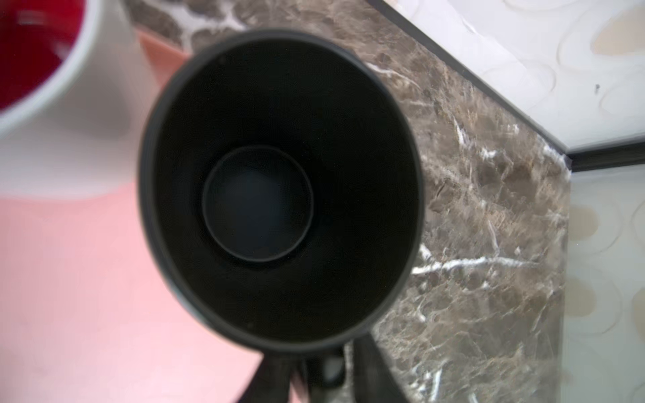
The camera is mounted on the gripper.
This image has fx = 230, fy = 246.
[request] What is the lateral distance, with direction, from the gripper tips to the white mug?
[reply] left: 7.0 cm
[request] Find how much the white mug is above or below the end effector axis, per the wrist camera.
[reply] up: 7.6 cm
